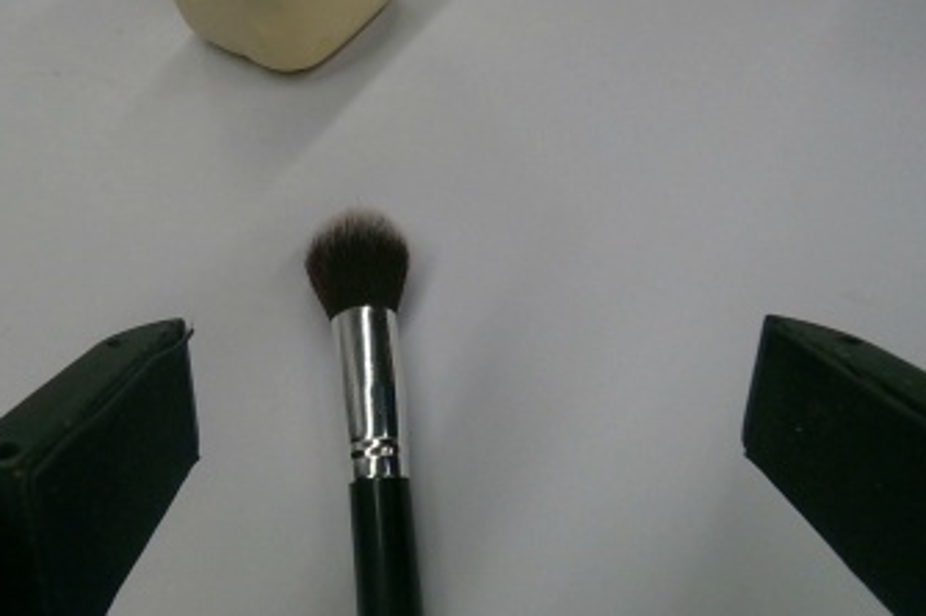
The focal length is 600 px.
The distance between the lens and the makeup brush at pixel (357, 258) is 18.5cm.
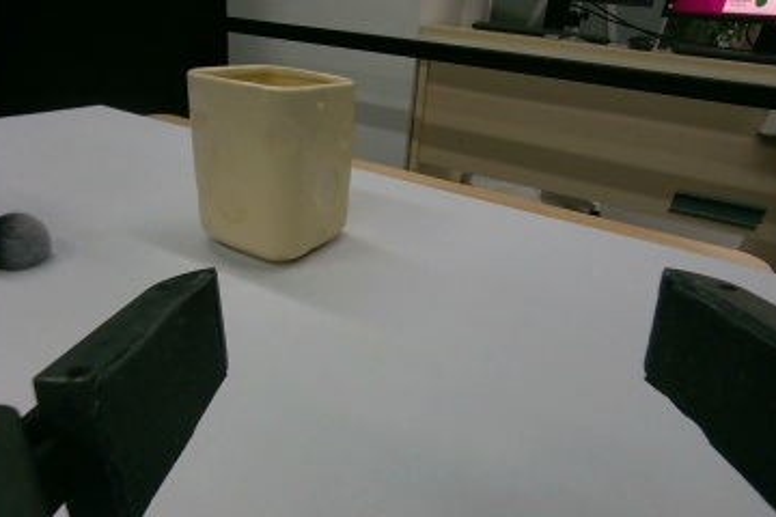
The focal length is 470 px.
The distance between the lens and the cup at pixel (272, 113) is 24.8cm.
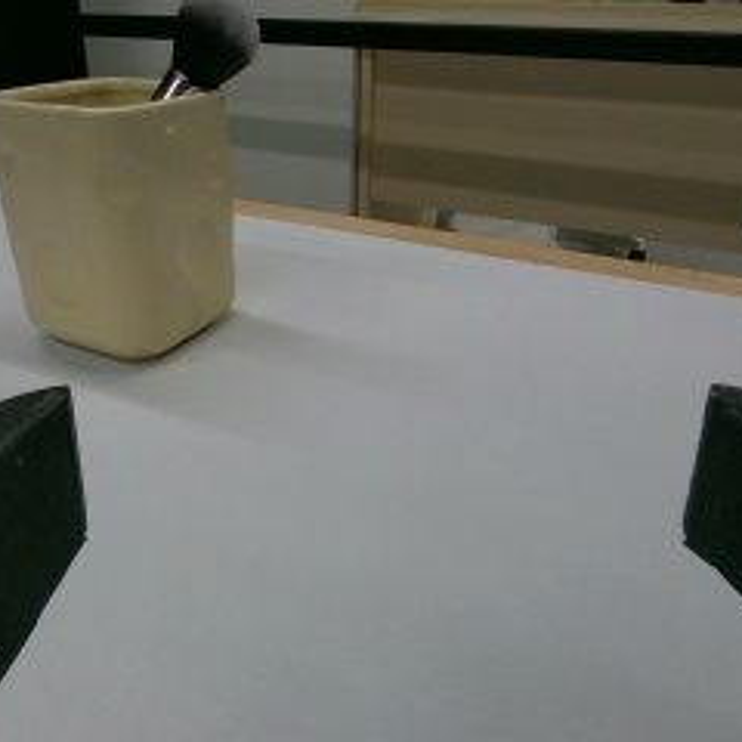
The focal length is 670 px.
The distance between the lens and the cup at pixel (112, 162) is 25.1cm.
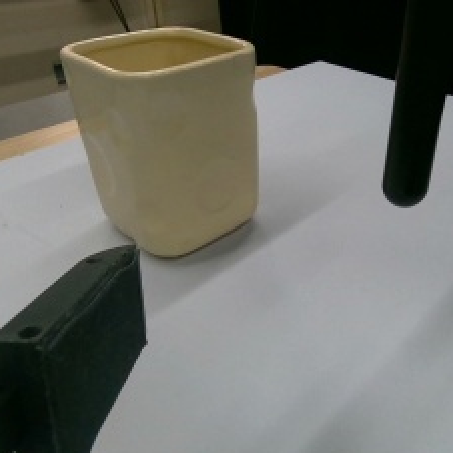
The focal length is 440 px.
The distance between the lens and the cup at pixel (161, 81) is 19.3cm.
